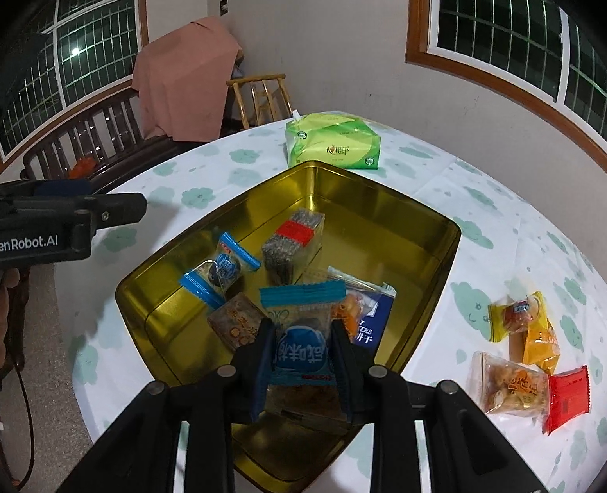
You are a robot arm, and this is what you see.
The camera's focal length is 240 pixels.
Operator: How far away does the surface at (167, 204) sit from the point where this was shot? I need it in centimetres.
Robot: Its depth is about 29.1 cm.
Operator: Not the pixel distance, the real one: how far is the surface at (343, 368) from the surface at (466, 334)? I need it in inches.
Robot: Looks like 6.0 in.
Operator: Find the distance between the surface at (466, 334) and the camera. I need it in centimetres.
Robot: 16.0 cm.
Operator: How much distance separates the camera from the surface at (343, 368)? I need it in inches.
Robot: The depth is 3.1 in.
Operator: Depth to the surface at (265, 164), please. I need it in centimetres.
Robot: Maybe 35.6 cm.
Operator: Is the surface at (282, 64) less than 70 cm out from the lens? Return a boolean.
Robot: false
